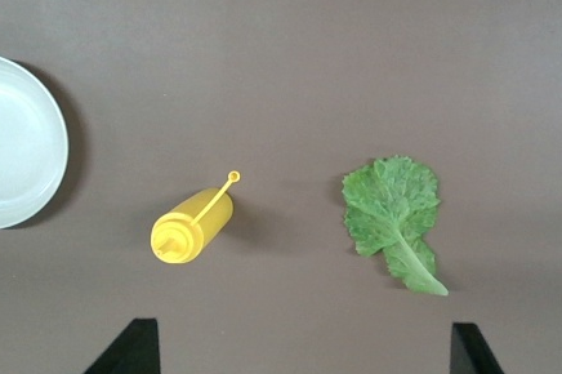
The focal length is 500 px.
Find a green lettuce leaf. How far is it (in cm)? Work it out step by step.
Pixel: (392, 200)
Edges: (387, 159), (398, 278)
Size in pixels = √((398 - 387)² + (278 - 159)²) = 120 px
Real size ≈ 13.7 cm
Depth = focal length · real size / size in pixels = 500 · 13.7 / 120 = 57.1 cm
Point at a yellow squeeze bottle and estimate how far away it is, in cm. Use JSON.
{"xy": [182, 232], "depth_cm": 43.7}
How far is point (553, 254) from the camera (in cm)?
60.1
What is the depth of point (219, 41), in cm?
56.6
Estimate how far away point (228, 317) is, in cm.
60.4
